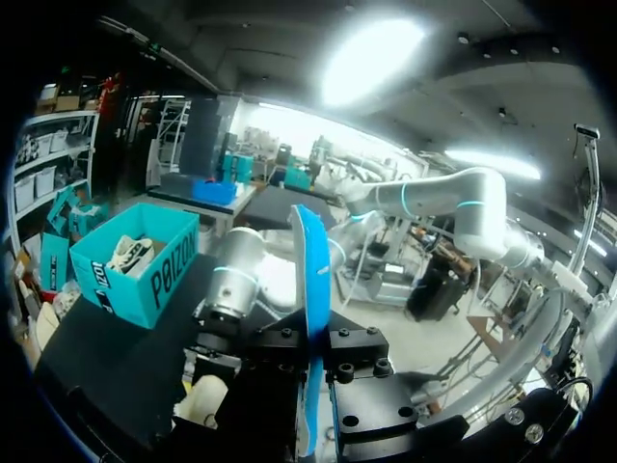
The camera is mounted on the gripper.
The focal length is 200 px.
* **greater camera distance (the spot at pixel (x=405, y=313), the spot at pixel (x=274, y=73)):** the spot at pixel (x=274, y=73)
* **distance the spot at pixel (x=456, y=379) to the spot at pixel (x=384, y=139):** 5.56 m
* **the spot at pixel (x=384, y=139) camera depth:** 4.95 m
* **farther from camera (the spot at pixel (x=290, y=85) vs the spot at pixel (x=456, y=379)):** the spot at pixel (x=290, y=85)
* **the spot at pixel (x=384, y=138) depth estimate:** 4.95 m
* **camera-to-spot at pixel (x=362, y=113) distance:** 4.57 m
